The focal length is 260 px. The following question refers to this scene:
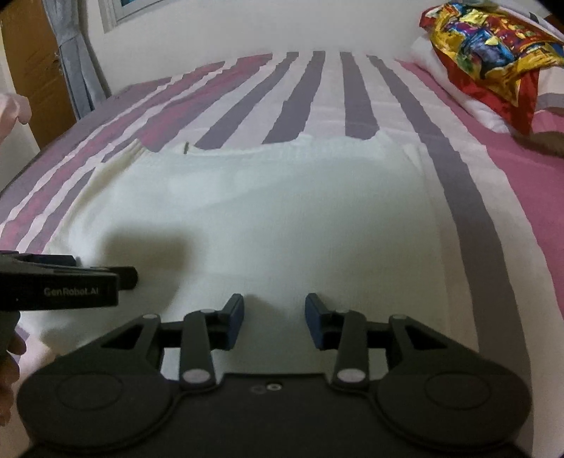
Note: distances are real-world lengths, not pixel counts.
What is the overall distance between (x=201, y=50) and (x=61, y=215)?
0.988 m

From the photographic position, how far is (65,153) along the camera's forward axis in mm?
498

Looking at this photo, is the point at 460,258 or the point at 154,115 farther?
the point at 154,115

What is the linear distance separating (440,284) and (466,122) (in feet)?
1.210

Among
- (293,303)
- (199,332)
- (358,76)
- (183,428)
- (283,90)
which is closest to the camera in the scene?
(183,428)

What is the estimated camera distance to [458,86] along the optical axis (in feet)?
1.156

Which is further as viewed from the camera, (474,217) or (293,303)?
(474,217)

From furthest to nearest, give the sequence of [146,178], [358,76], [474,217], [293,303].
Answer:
1. [358,76]
2. [146,178]
3. [474,217]
4. [293,303]

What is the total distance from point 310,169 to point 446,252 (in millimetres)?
147

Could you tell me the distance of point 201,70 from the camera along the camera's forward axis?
858mm

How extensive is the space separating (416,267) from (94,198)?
0.350 m

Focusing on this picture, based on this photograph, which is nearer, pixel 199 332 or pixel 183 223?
pixel 199 332

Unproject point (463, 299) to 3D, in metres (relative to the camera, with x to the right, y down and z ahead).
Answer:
(0.131, 0.042, 0.146)

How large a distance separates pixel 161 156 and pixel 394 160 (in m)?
0.284

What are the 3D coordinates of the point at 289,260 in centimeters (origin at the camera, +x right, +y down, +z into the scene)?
(1.0, 1.5, 18.4)

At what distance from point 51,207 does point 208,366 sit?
17.11 inches

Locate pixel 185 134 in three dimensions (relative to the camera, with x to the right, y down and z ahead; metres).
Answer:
(-0.142, -0.167, 0.379)

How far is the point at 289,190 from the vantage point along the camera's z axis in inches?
9.21

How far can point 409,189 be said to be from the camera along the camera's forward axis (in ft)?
0.691

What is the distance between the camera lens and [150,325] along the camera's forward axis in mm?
80

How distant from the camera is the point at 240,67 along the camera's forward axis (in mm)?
757

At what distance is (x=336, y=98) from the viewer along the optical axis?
0.414 metres

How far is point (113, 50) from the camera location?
2.856ft
